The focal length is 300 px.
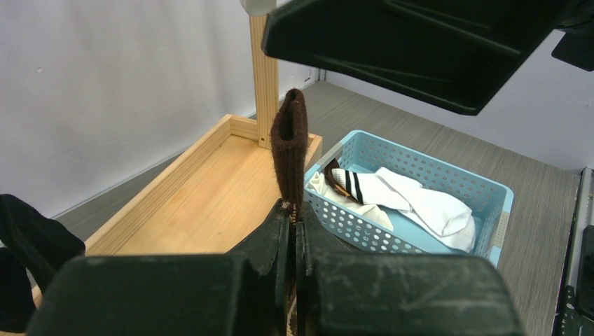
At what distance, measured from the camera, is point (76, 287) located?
32 mm

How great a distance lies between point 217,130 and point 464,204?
1.682 feet

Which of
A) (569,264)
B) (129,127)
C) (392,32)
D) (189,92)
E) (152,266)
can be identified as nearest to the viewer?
(152,266)

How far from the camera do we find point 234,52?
0.704m

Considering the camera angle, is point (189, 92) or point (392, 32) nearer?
point (392, 32)

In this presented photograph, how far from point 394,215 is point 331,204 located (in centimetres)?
14.9

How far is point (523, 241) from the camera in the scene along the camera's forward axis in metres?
0.514

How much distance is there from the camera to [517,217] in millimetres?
556

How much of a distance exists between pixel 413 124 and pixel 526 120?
0.804 feet

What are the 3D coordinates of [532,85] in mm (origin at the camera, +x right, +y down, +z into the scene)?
(514, -184, 654)

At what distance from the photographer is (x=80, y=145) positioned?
531mm

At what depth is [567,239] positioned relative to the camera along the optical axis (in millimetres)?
519

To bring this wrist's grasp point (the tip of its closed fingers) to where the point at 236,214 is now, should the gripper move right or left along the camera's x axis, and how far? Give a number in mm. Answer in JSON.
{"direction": "left", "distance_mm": 104}

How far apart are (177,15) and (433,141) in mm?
627

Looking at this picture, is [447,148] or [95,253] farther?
[447,148]

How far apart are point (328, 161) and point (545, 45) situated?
1.687 feet

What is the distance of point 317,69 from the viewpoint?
0.984m

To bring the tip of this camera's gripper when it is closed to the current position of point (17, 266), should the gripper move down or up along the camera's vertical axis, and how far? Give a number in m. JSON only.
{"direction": "down", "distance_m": 0.049}

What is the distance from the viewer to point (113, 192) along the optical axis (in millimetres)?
584

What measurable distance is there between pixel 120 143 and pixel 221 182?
0.687 ft

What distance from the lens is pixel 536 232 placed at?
531mm

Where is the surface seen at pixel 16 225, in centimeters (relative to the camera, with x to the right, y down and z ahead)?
(-19.2, 3.8, 20.6)

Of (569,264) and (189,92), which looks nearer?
(569,264)

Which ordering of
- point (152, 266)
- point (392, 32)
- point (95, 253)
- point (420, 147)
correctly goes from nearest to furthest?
point (152, 266), point (392, 32), point (95, 253), point (420, 147)

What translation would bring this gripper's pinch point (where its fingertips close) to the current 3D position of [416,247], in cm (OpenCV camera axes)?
(16.3, 8.6, 25.4)

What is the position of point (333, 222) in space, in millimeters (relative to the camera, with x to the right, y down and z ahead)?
(59, 86, 490)

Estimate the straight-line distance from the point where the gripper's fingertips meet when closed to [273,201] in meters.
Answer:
0.417
